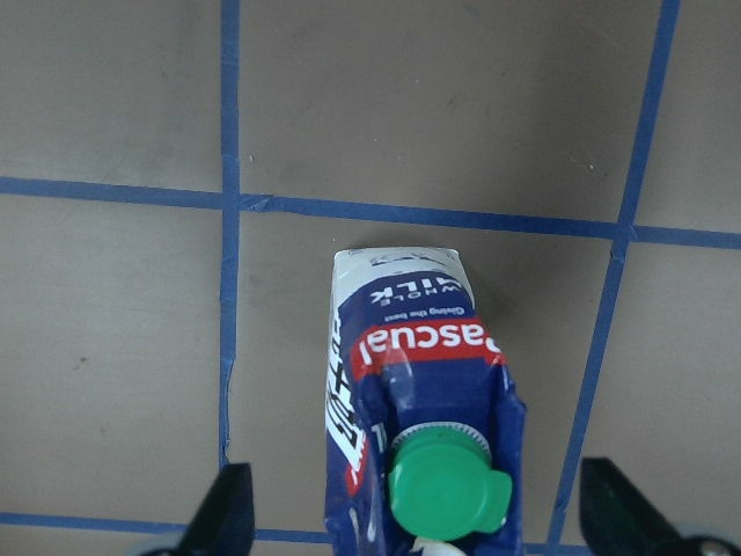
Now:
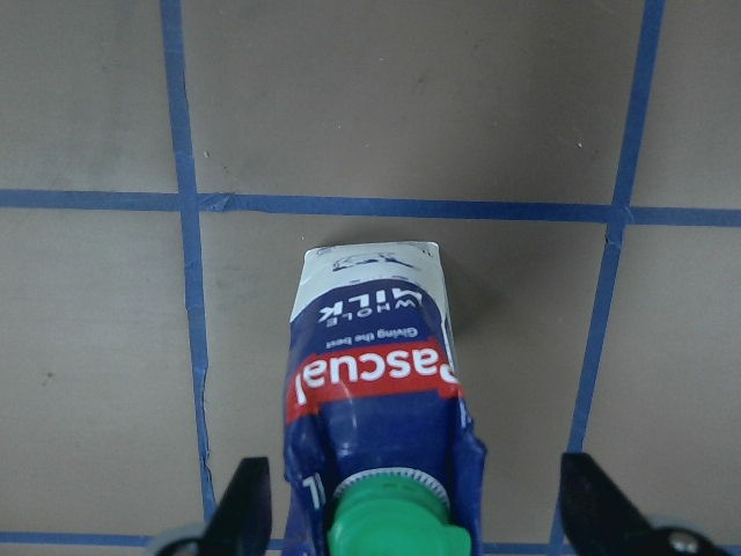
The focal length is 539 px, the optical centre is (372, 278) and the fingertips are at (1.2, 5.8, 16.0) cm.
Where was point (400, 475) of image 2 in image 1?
[451, 427]
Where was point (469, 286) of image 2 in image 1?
[483, 291]
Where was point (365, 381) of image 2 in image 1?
[421, 348]
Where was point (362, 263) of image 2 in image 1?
[399, 260]
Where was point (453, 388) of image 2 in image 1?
[497, 357]
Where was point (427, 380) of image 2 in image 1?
[475, 350]
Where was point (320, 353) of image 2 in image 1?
[380, 325]
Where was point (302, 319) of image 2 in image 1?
[351, 302]
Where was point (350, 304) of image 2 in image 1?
[398, 289]
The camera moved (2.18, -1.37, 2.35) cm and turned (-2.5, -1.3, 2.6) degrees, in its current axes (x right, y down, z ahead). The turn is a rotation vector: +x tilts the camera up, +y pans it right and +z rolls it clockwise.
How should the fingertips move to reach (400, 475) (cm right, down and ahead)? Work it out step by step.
Match in image 1: (451, 427)
Lens distortion: small
With the camera's turn undone = (451, 427) rotated by (2.5, 1.3, -2.6) degrees = (469, 399)
Disparity in y = 399 - 475 = -76 px
Pixels from centre = 399 - 278 = 121 px
Depth = (focal length × move down - pixels from centre × move ahead) / disparity = (539 × (-1.37) - 121 × 2.35) / (-76) = (-738.43 - 284.35) / (-76) = -1022.78 / (-76) = 13.5 cm
Right of the camera = (x - centre x) × depth / focal length = (400 - 372) × 13.5 / 539 = 0.7 cm
Down from the camera = (y - centre y) × depth / focal length = (475 - 278) × 13.5 / 539 = 4.9 cm
From the fingertips = (right, down, depth) - fingertips = (0.7, 4.9, 13.5) - (1.2, 5.8, 16.0) = (-0.5, -0.9, -2.5) cm
Would the fingertips close on that exact spot? maybe
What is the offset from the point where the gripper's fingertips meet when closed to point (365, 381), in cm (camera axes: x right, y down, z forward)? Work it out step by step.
Match in image 1: (421, 348)
Lens distortion: small
With the camera's turn undone = (421, 348) rotated by (2.5, 1.3, -2.6) degrees = (436, 322)
Disparity in x = 436 - 365 = 71 px
Pixels from centre = 436 - 372 = 64 px
Depth = (focal length × move right - pixels from centre × move ahead) / disparity = (539 × 2.18 - 64 × 2.35) / 71 = (1175.02 - 150.4) / 71 = 1024.62 / 71 = 14.4 cm
Right of the camera = (x - centre x) × depth / focal length = (365 - 372) × 14.4 / 539 = -0.2 cm
Down from the camera = (y - centre y) × depth / focal length = (381 - 278) × 14.4 / 539 = 2.8 cm
From the fingertips = (right, down, depth) - fingertips = (-0.2, 2.8, 14.4) - (1.2, 5.8, 16.0) = (-1.4, -3.0, -1.6) cm
Would the fingertips close on that exact spot? no
